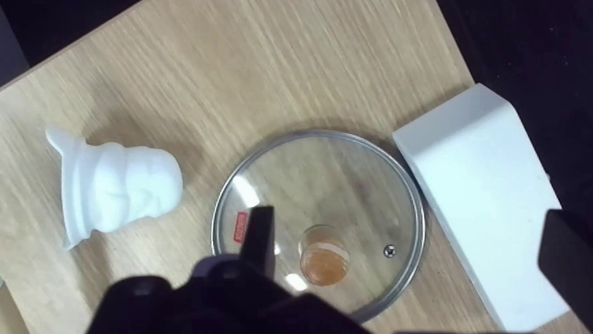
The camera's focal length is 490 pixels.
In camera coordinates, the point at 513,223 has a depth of 0.34 meters.
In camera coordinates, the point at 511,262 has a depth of 0.35 meters.
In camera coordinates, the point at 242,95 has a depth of 0.38 meters.
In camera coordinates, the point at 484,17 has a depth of 1.02 meters.
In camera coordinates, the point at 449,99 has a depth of 0.39 meters.
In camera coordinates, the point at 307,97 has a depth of 0.39 meters.
